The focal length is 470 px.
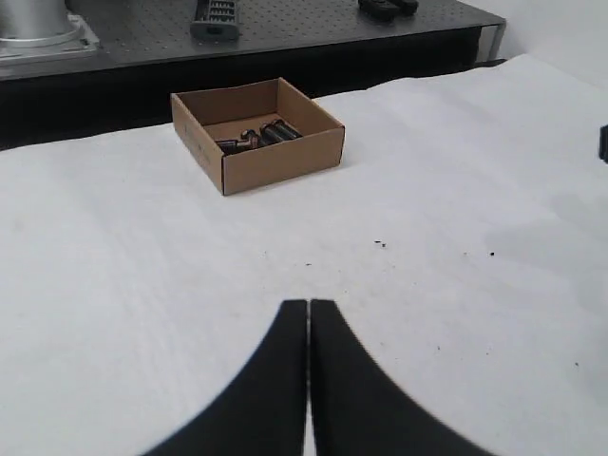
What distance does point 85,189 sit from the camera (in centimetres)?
47.5

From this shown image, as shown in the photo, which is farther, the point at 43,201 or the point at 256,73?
the point at 256,73

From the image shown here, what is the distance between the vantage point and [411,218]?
1.577ft

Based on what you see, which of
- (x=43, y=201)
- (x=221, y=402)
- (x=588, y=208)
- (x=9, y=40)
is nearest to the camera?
(x=221, y=402)

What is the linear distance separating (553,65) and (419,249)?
0.610 m

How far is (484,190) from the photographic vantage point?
53.2cm

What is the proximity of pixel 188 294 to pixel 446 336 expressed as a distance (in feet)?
0.672

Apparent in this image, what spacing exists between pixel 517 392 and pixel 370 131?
1.232ft

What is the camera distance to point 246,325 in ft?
1.173

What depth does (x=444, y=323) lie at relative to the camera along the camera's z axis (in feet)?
1.227

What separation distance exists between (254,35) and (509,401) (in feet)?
1.962

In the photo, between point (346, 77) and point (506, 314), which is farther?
point (346, 77)

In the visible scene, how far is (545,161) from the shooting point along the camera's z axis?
1.948 ft

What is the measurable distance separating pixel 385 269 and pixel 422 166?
191mm

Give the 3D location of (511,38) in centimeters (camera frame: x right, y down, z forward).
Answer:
(40.0, -32.7, 91.5)

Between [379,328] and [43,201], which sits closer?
[379,328]

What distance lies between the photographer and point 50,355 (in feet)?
1.065

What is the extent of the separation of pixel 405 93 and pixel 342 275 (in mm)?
414

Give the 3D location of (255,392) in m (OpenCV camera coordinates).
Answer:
(-0.008, 0.030, 0.076)

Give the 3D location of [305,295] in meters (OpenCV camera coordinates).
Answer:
(0.001, 0.073, 0.385)

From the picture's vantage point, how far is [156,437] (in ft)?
0.940

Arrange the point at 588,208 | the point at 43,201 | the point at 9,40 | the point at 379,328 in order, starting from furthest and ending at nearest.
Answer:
the point at 9,40, the point at 588,208, the point at 43,201, the point at 379,328

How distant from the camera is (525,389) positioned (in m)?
0.333
